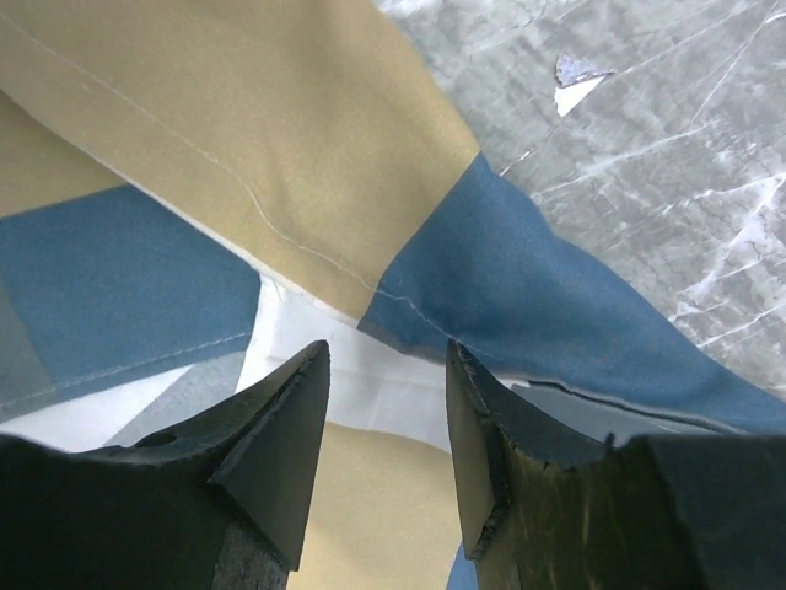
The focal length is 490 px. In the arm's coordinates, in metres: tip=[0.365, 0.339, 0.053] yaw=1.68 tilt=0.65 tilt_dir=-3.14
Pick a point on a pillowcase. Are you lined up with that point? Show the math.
Pillowcase: at (247, 161)
Where the gripper would land if lowered straight down: (383, 324)
Gap right in the picture ≈ -0.045 m
Gap up in the picture ≈ 0.058 m
Picture right, in the arm's axes = (cos(yaw), sin(yaw)) = (cos(1.68), sin(1.68)) = (-0.109, 0.994)
Picture up, in the arm's axes = (-sin(yaw), cos(yaw)) = (-0.994, -0.109)
Move = gap right × picture right + gap up × picture up = -0.045 × (-0.109, 0.994) + 0.058 × (-0.994, -0.109) = (-0.053, -0.051) m
Goal = tip + move = (0.365, 0.339) + (-0.053, -0.051) = (0.312, 0.288) m
Length of the move = √((-0.053)² + (-0.051)²) = 0.074 m
Lined up (within 0.02 m)? 0.074 ≥ 0.02, so no
